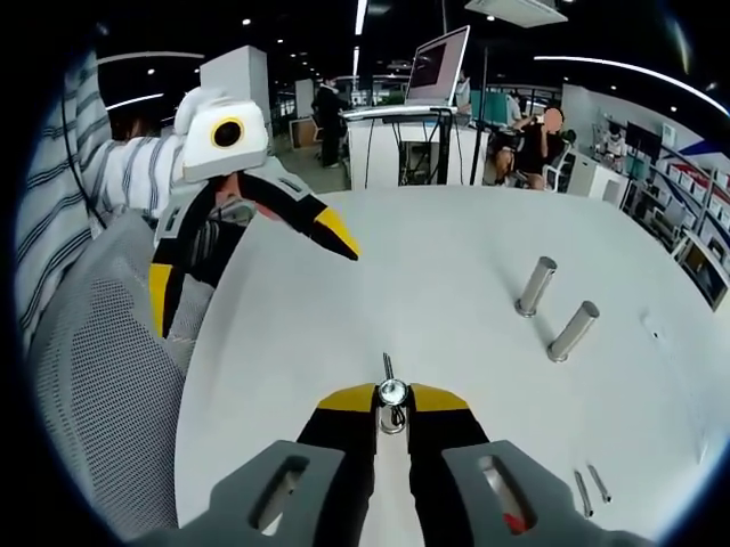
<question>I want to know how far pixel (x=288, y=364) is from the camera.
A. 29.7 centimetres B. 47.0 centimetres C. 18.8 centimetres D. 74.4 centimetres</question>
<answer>C.</answer>
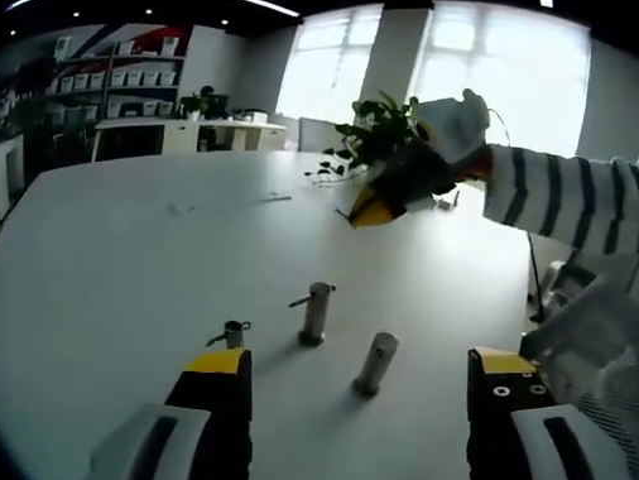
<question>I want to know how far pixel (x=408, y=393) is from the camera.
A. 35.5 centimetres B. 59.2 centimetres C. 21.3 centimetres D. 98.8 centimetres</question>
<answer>C.</answer>
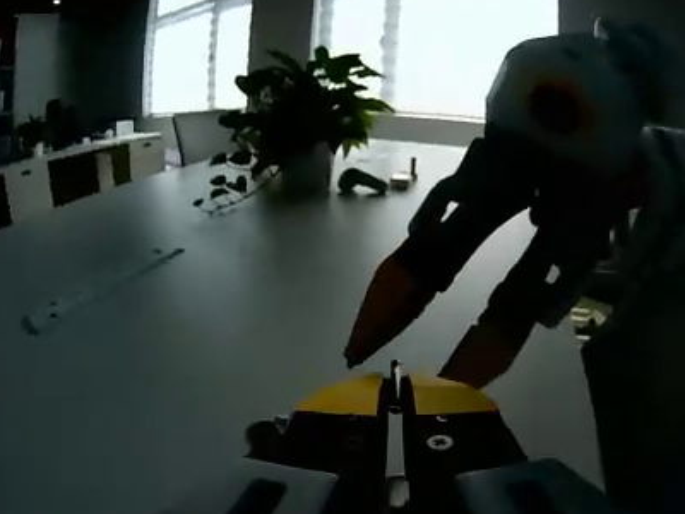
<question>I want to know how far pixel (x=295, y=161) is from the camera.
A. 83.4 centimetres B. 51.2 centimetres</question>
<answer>A.</answer>
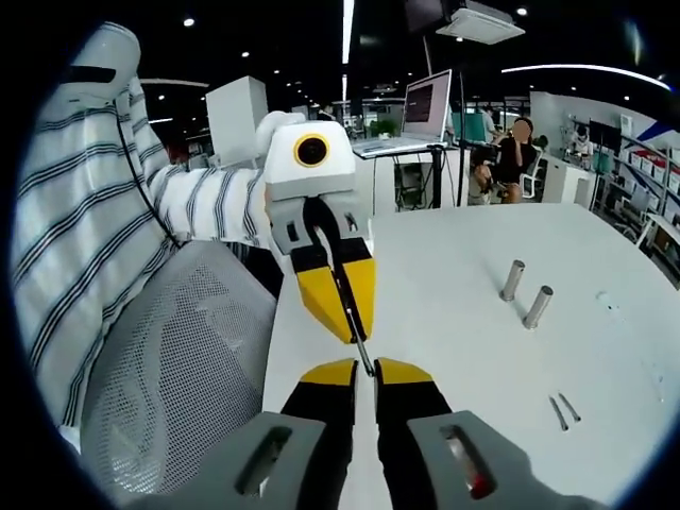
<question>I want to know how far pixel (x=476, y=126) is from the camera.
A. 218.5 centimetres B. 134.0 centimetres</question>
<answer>B.</answer>
